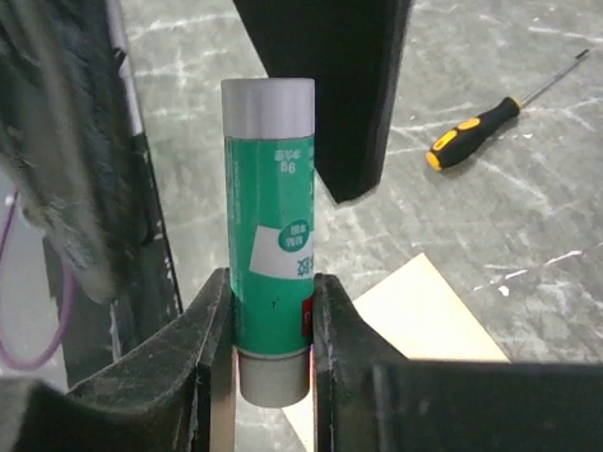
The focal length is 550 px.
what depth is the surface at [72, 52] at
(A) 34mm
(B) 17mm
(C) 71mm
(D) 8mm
C
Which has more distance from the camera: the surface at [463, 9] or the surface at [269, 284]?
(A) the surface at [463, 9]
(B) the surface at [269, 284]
A
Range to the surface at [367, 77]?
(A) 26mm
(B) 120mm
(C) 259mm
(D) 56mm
B
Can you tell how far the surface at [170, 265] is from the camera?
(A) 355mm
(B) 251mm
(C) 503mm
C
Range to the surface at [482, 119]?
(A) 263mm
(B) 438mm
B
